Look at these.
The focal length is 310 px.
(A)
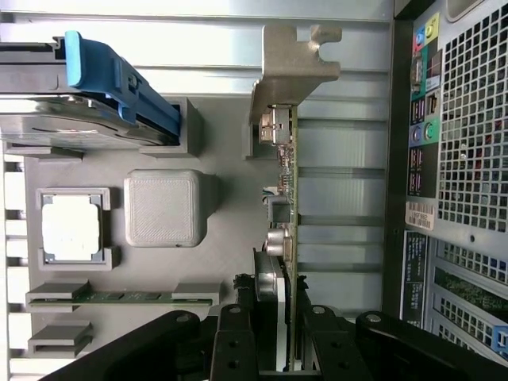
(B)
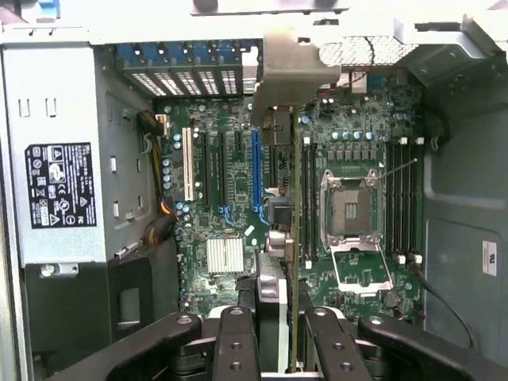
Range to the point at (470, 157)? Looking through the camera, the point at (470, 157) is about 12.1in away.
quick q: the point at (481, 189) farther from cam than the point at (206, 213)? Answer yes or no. no
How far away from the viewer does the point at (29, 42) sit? From the viewpoint of this photo, the point at (29, 42) is 9.0in away.
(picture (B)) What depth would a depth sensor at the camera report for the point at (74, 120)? The distance from the camera to the point at (74, 120) comes out to 9.2in.
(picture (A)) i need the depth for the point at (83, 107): Relative to the camera, the point at (83, 107) sits at a depth of 4.4in.
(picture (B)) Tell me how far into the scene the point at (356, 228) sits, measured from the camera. The range from the camera to the point at (356, 228) is 15.2in.
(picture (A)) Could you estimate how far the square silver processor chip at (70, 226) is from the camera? From where the picture was taken, the square silver processor chip at (70, 226) is about 9.3in away.
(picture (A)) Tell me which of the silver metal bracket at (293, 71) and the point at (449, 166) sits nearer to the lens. Weighing the silver metal bracket at (293, 71) against the point at (449, 166) for camera distance, the nearer is the silver metal bracket at (293, 71).
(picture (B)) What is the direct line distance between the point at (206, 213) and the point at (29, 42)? As the crow flies, the point at (206, 213) to the point at (29, 42) is 9.2in.
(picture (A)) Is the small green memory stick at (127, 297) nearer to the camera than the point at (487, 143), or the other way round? Between the point at (487, 143) and the small green memory stick at (127, 297), the one that comes first in depth is the point at (487, 143).
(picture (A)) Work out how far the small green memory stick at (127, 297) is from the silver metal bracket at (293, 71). Taking depth into account, the small green memory stick at (127, 297) and the silver metal bracket at (293, 71) are 8.5in apart.
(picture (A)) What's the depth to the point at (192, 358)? The camera is separated from the point at (192, 358) by 3.8in.
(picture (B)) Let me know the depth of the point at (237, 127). Measured from the camera, the point at (237, 127) is 14.9in away.
